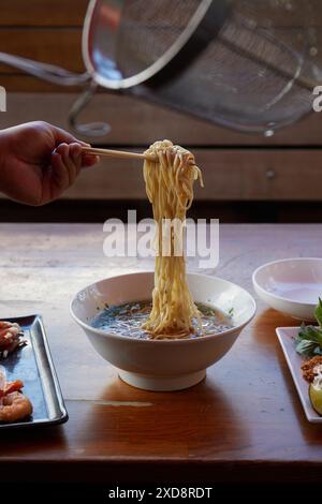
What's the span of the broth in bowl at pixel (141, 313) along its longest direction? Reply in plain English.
The real-world length of the broth in bowl at pixel (141, 313) comes to approximately 16.2 cm.
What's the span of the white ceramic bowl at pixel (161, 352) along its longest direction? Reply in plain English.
The real-world length of the white ceramic bowl at pixel (161, 352) comes to approximately 17.7 cm.
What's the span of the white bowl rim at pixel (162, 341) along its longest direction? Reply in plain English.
The real-world length of the white bowl rim at pixel (162, 341) comes to approximately 18.7 cm.
